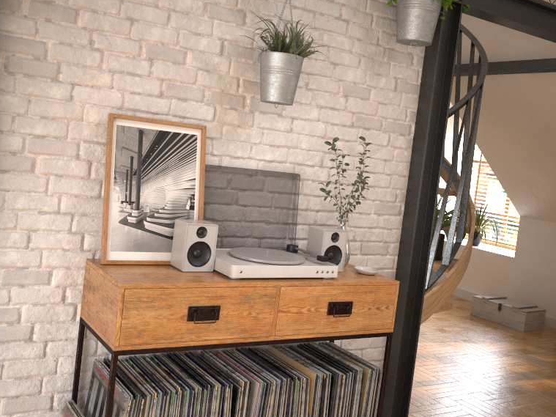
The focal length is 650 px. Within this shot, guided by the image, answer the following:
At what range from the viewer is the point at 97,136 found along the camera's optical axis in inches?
101

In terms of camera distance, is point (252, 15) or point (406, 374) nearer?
point (252, 15)

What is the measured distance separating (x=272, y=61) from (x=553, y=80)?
3358 millimetres

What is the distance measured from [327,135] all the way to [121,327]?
140cm

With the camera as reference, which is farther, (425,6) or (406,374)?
(406,374)

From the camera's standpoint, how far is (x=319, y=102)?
3.08 m

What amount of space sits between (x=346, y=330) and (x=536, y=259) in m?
4.81

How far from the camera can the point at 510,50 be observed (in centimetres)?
519

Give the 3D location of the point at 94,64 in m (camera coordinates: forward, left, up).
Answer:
(2.51, 0.71, 0.55)

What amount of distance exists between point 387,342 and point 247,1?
1.62 m

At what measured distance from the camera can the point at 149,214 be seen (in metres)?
2.61

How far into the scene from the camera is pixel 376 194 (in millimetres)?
3337

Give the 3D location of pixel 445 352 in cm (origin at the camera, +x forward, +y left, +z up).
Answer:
(531, -137, -118)

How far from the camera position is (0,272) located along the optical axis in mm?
2447

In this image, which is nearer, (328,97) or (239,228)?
(239,228)

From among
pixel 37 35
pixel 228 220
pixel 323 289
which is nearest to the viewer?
pixel 37 35

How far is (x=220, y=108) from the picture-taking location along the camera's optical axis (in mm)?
2813

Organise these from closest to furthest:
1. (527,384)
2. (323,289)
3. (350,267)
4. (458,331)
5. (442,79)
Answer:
(323,289) < (350,267) < (442,79) < (527,384) < (458,331)

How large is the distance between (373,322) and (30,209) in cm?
148

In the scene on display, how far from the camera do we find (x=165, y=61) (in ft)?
8.72

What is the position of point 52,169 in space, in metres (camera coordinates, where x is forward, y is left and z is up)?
(2.49, 0.85, 0.15)

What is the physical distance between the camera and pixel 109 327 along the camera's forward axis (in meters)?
2.28

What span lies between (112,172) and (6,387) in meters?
0.90
